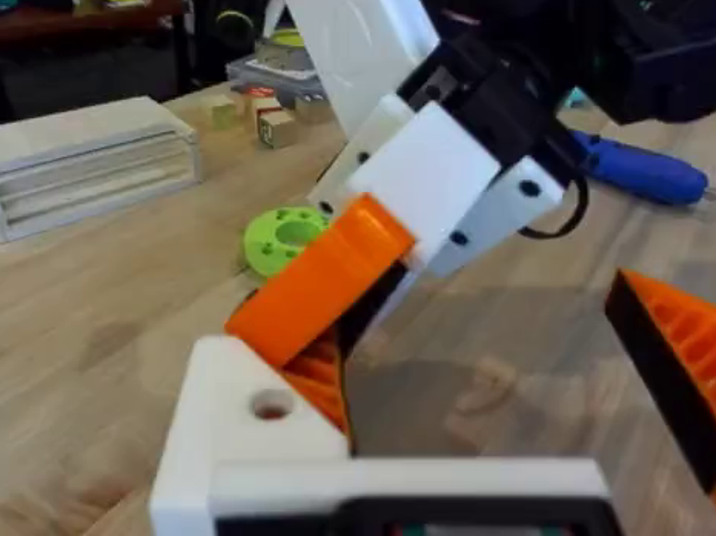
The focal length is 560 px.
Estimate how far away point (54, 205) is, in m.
0.481
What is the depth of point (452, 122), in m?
0.178
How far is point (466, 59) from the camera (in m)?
0.181
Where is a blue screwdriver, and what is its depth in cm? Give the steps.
Pixel: (649, 174)
Endpoints: (642, 197), (654, 153)
Size in pixels = sqrt((654 - 642)^2 + (197 - 153)^2) = 46 px
Actual size ≈ 4.5 cm
Depth = focal length * actual size / size in pixels = 560 * 4.5 / 46 = 54.8 cm
